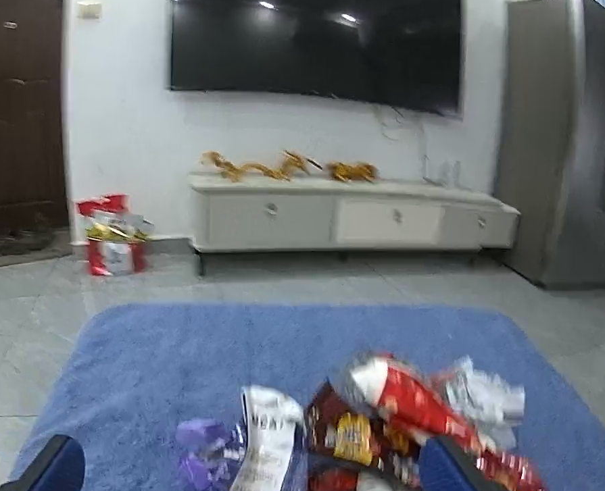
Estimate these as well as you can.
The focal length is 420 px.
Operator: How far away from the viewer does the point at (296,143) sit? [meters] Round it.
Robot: Approximately 2.0 m.
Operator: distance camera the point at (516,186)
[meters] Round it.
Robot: Approximately 2.3 m.
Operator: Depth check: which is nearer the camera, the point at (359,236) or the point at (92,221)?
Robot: The point at (92,221).
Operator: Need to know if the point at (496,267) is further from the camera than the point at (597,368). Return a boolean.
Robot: True
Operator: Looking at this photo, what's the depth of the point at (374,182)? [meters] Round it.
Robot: Approximately 2.1 m.
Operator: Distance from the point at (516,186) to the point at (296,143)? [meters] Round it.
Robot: Approximately 1.3 m.
